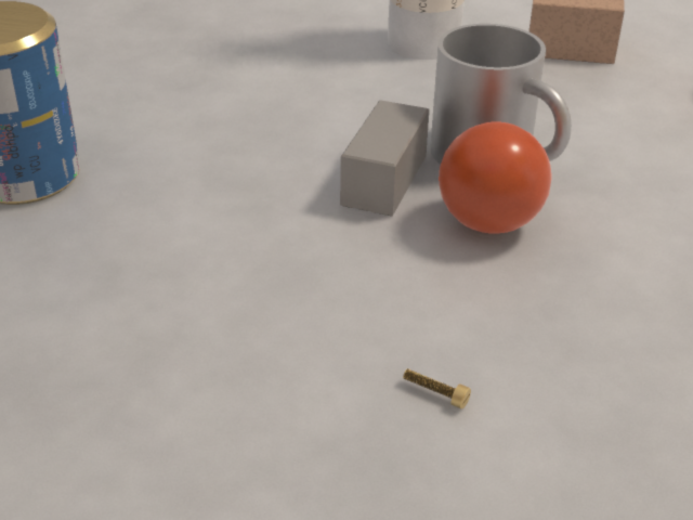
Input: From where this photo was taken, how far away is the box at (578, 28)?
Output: approx. 79.2 centimetres
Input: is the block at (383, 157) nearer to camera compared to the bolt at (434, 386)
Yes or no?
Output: no
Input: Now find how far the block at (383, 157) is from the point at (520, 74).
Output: approx. 10.1 centimetres
